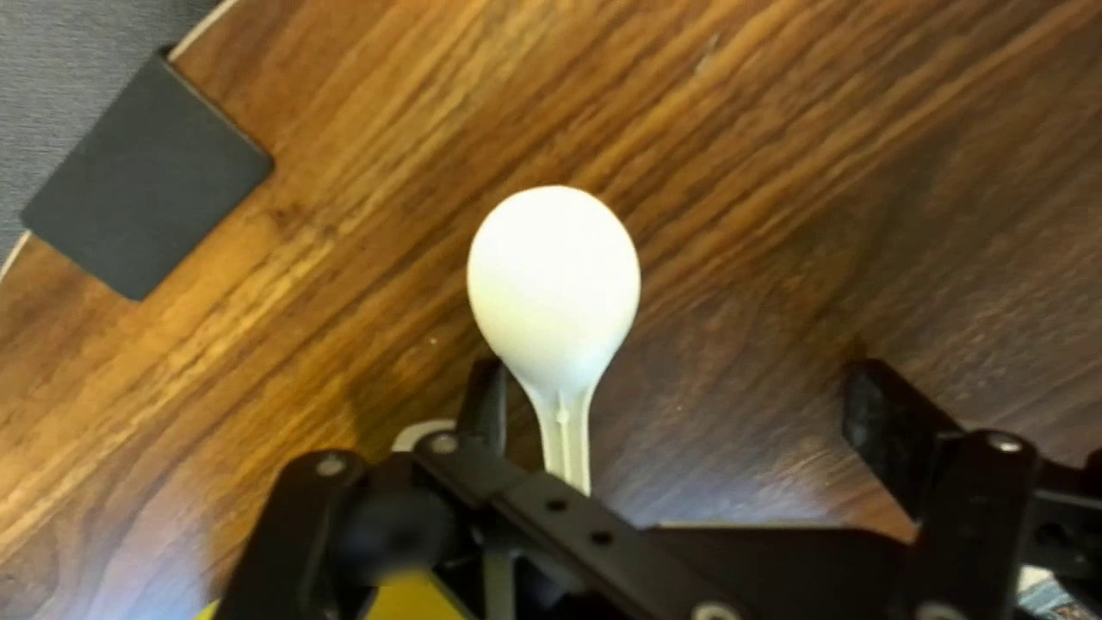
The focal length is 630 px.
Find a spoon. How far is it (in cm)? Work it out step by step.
Pixel: (553, 261)
Edge pixels: (473, 313), (616, 350)
Size in the image = sqrt((616 - 473)**2 + (350 - 313)**2) = 148 px
Real size ~ 3.2 cm
Depth = focal length * real size / size in the image = 630 * 3.2 / 148 = 13.6 cm
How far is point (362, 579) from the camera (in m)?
0.110
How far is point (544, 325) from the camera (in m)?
0.132
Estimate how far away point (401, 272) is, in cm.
14.1
